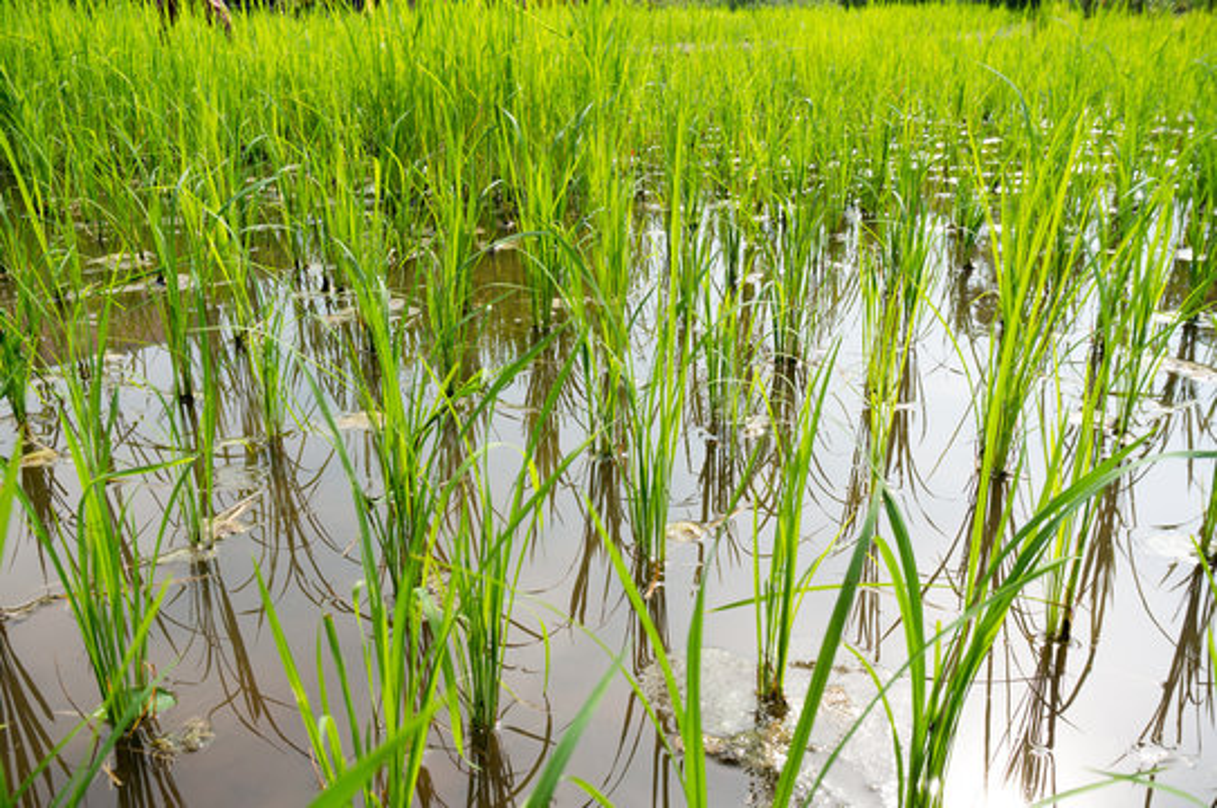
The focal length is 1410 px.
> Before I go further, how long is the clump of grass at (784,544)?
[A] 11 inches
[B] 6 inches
[A]
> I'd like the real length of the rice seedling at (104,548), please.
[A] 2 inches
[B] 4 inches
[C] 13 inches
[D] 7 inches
[C]
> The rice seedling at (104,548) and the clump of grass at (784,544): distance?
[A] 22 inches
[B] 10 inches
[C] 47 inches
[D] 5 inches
[A]
